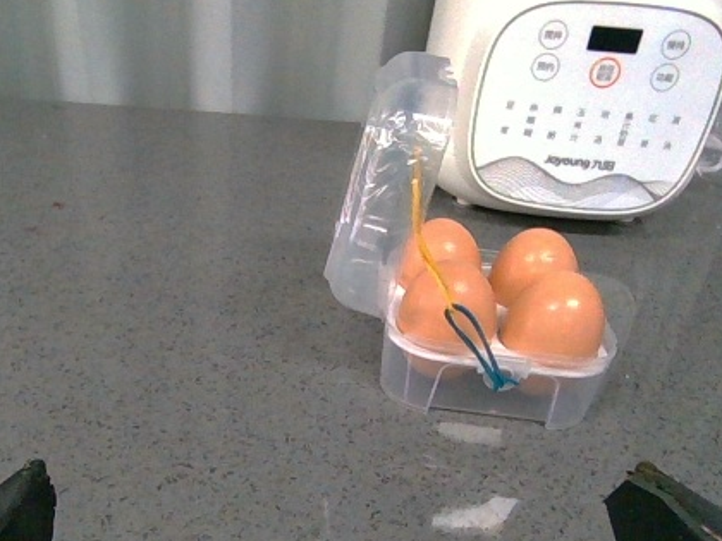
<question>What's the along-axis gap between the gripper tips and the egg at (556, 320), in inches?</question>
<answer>7.1 in</answer>
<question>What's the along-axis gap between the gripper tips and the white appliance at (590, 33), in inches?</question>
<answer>15.6 in</answer>
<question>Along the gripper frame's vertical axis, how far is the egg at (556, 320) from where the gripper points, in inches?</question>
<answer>2.7 in down</answer>
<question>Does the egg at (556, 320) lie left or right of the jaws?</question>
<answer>right</answer>
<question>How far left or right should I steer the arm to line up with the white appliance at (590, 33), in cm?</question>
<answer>19.5 cm to the right</answer>
